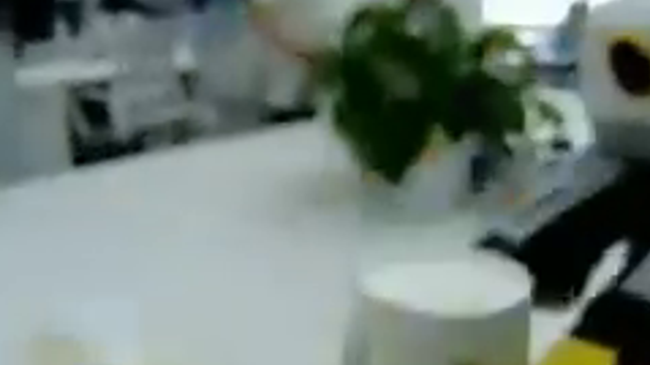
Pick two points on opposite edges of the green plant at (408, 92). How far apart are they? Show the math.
Physical span ~ 29.2 cm
Edge pixels: (335, 129), (515, 39)
Apparent span = sqrt((515 - 335)**2 + (129 - 39)**2) = 201 px
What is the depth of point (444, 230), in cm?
81.1
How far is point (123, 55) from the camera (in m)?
2.723
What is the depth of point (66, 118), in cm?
264.3
